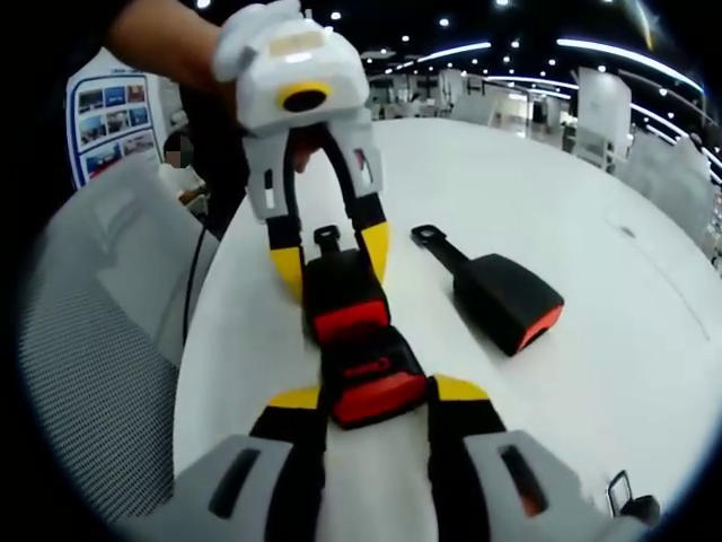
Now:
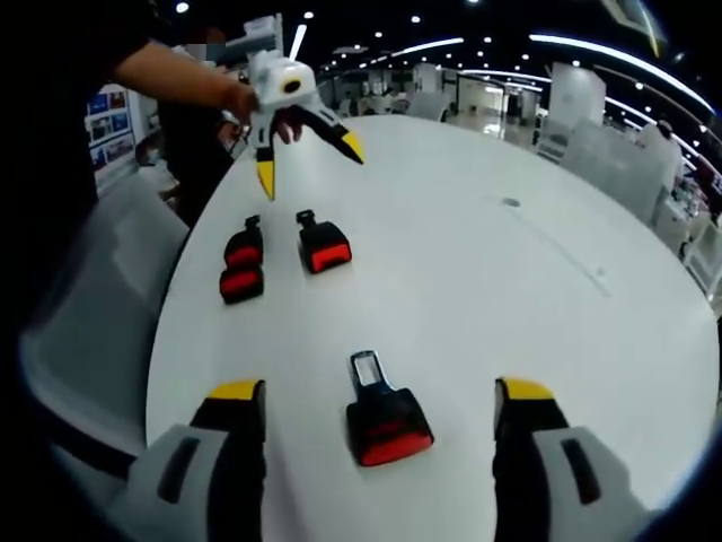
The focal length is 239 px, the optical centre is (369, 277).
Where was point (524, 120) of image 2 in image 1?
[549, 127]
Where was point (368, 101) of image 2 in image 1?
[395, 107]
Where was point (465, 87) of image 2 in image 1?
[490, 94]
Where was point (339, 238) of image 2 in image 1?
[546, 291]
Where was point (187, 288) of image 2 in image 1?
[219, 362]
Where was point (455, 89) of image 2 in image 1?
[481, 96]
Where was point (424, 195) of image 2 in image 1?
[554, 215]
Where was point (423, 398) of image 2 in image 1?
out of view
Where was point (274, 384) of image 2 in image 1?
out of view
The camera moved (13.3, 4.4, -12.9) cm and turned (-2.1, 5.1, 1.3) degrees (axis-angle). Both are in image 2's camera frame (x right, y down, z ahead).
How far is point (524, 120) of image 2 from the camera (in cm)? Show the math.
Same point in image 1: (549, 127)
Lens distortion: too large to triangulate
Depth: about 377.5 cm
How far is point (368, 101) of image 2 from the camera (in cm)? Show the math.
Same point in image 1: (395, 107)
Lens distortion: too large to triangulate
Depth: about 455.8 cm
